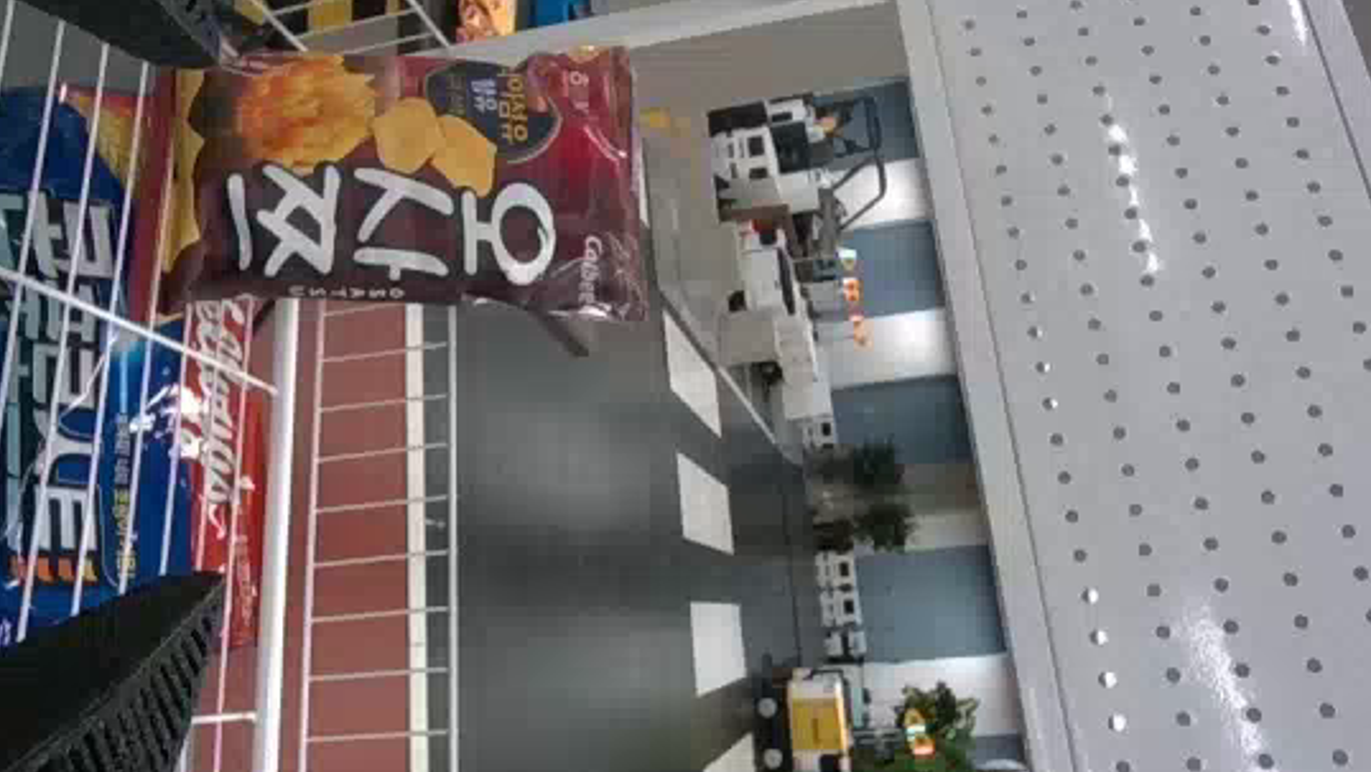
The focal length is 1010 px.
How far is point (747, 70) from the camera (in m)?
2.495
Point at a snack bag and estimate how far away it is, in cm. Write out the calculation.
Position in the image: (340, 179)
Edge pixels: (174, 183), (630, 183)
Span in the image = 630 - 174 = 456 px
Physical span ≈ 22.2 cm
Distance = focal length × physical span / span in the image = 1010 × 22.2 / 456 = 49.2 cm
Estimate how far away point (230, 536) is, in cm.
50.1
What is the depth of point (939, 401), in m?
8.509
